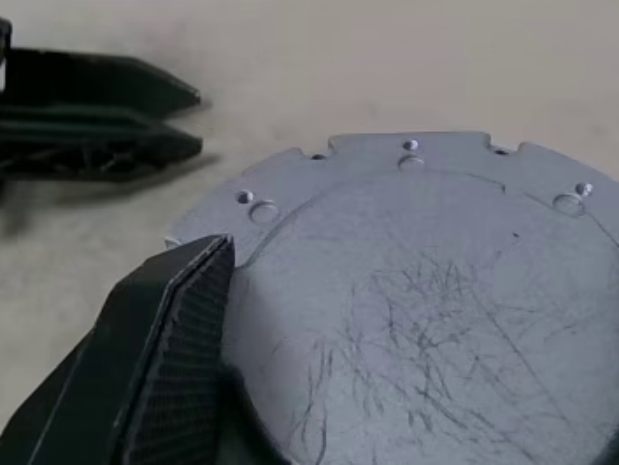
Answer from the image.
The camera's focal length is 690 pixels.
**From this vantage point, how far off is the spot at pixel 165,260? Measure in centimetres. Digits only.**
9

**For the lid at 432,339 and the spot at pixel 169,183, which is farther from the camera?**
spot at pixel 169,183

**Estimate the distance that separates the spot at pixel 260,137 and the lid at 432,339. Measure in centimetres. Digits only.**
19

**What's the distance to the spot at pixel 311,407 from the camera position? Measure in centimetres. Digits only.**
9

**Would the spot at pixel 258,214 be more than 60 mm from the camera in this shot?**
yes

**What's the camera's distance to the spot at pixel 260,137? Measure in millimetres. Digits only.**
271

